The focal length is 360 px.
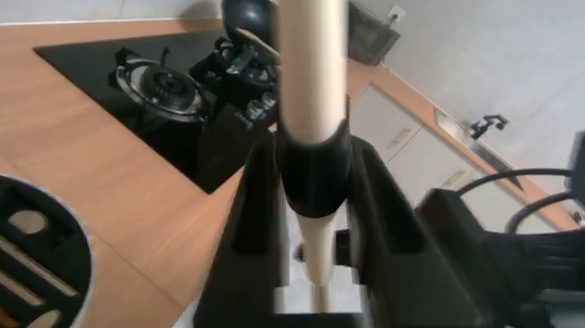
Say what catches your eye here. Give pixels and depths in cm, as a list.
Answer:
- glossy black stove (81, 57): 68.9 cm

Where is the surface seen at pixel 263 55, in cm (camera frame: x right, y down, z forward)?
(-7.6, -28.3, 92.9)

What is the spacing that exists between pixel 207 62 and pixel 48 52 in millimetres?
381

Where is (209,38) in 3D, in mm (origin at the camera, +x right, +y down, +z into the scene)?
(-261, -393, 1108)

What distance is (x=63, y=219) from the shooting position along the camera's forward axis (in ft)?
0.76

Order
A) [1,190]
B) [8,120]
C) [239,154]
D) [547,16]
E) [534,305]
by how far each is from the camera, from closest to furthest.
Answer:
[534,305]
[1,190]
[8,120]
[239,154]
[547,16]

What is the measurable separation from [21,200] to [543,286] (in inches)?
11.59

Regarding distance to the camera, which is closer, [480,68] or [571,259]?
[571,259]

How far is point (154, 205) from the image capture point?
530 mm

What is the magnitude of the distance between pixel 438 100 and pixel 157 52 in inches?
63.60

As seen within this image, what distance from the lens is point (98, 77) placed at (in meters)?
0.67

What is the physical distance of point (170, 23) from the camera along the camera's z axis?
1.05 metres

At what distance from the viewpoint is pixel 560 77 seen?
1760mm

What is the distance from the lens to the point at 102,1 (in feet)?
2.67

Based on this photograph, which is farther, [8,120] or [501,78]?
[501,78]

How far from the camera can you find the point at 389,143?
1.83m

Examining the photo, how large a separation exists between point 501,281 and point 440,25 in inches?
78.67

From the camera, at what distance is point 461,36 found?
6.072 ft
